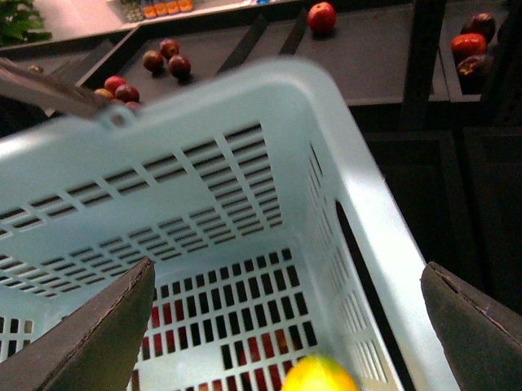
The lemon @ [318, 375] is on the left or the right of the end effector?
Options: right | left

right

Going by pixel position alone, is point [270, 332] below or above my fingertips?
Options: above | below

below

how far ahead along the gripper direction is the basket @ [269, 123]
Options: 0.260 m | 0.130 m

0.130 m

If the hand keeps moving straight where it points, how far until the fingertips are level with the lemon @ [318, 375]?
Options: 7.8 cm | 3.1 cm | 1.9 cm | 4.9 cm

7.8 cm

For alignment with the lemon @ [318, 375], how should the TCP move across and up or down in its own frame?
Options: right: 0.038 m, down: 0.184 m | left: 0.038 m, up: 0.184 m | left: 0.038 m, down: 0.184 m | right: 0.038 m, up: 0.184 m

right: 0.038 m, down: 0.184 m

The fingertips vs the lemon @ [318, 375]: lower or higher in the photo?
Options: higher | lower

higher

